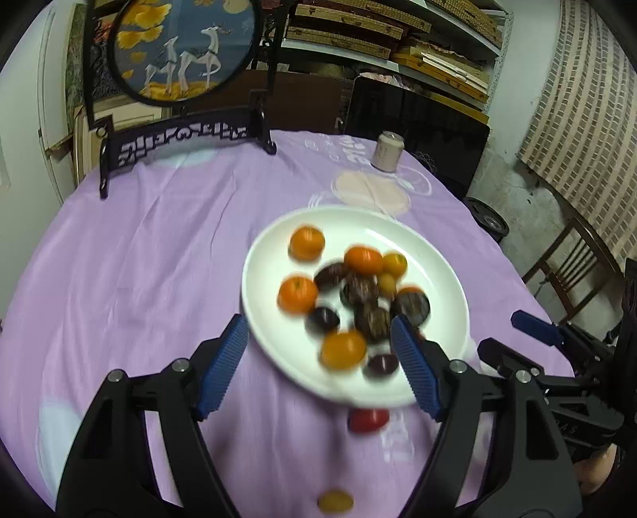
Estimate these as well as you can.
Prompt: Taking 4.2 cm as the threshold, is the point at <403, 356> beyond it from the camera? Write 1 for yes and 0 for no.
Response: 1

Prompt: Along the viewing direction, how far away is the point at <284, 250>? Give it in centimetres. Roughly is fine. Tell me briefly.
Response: The range from the camera to the point at <284, 250> is 28 cm.

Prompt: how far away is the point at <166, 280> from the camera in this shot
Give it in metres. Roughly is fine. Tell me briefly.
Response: The camera sees the point at <166, 280> at a depth of 0.23 m.

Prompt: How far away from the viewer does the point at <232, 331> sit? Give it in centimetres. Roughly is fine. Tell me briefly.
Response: The point at <232, 331> is at a depth of 10 cm.

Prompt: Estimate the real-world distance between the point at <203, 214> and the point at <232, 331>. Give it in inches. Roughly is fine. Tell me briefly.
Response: The point at <203, 214> and the point at <232, 331> are 10 in apart.

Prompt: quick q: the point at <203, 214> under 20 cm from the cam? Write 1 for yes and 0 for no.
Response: 0

